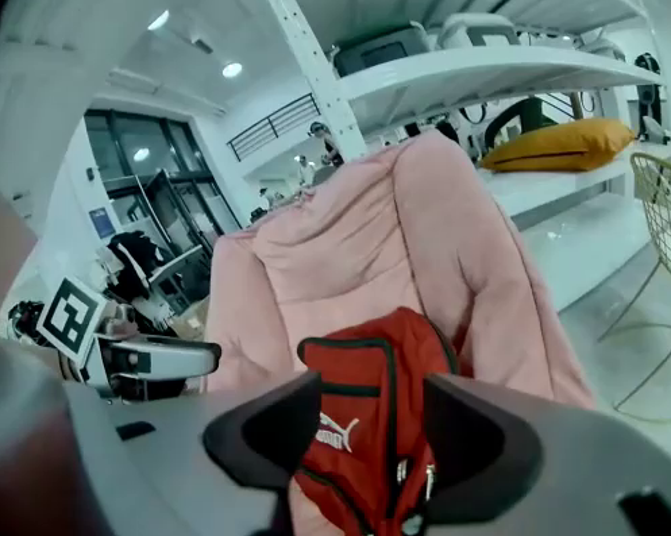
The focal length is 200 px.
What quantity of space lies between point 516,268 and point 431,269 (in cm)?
13.2

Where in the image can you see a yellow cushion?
(567, 143)

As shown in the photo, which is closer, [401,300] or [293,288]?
[401,300]

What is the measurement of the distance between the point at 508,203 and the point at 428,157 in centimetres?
30.0

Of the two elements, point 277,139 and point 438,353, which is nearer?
point 438,353

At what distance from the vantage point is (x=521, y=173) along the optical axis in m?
0.50

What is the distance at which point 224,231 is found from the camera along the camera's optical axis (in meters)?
5.16

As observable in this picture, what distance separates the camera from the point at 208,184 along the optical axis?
516.6 cm

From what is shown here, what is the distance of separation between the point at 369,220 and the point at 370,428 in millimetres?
334

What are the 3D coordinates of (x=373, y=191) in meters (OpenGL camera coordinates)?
(0.068, 0.146, -0.366)

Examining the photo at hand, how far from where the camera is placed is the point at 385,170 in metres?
0.36

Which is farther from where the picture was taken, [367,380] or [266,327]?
[266,327]

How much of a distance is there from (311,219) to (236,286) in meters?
0.25

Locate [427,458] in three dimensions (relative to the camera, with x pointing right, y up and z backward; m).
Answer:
(0.080, -0.183, -0.136)

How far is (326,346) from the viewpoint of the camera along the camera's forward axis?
1.027 feet

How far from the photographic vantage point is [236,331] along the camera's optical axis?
0.44m

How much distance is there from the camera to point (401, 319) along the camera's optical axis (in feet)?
0.83

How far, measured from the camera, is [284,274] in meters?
0.47
